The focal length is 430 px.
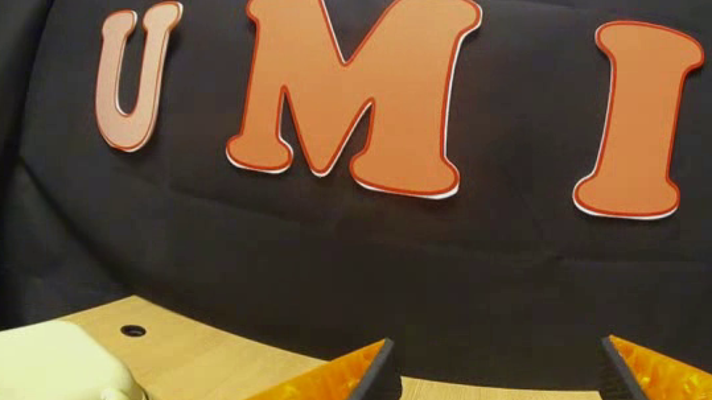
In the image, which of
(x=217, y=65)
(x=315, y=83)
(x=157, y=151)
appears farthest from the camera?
(x=157, y=151)

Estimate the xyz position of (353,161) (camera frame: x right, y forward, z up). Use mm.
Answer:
(-4, 585, 59)

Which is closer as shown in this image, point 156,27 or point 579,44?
point 579,44

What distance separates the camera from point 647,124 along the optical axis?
447mm

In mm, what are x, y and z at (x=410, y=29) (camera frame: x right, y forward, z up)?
(61, 524, 256)

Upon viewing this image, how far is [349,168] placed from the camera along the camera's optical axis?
0.59 metres

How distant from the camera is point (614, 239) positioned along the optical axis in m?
0.50

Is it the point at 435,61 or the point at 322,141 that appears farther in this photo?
the point at 322,141

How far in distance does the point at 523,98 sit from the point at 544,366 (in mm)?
480

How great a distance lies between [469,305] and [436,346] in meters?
0.11

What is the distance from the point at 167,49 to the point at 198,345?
0.61m

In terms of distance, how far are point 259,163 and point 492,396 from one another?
22.07 inches

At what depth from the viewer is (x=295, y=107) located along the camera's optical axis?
0.60 meters

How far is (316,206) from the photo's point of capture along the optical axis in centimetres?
62.6

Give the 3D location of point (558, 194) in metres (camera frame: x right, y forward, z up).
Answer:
(0.261, 0.508, 0.005)

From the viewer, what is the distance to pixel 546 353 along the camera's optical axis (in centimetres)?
58.3

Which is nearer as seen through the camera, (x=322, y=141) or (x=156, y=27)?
(x=322, y=141)

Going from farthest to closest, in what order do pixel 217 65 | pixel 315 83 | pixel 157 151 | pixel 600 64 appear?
pixel 157 151 > pixel 217 65 > pixel 315 83 > pixel 600 64

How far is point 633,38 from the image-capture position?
42.9 centimetres

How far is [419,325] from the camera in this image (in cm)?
63.6

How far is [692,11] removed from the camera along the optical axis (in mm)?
390

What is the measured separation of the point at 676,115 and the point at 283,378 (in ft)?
2.54

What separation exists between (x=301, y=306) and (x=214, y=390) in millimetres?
236
